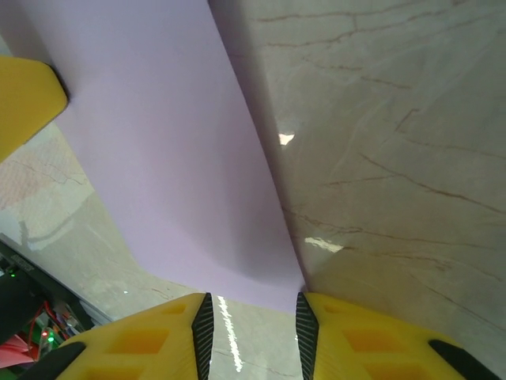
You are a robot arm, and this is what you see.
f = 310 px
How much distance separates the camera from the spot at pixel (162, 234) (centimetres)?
Around 12.6 cm.

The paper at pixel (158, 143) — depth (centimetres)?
Approximately 9.4 cm.

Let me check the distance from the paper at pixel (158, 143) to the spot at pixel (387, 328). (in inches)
The distance is about 3.1 in.

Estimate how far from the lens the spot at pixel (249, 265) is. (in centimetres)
Somewhere near 10.2 cm.

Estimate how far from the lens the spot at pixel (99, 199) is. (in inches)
5.6 in or so.

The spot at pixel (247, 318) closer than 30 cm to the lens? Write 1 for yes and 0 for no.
1

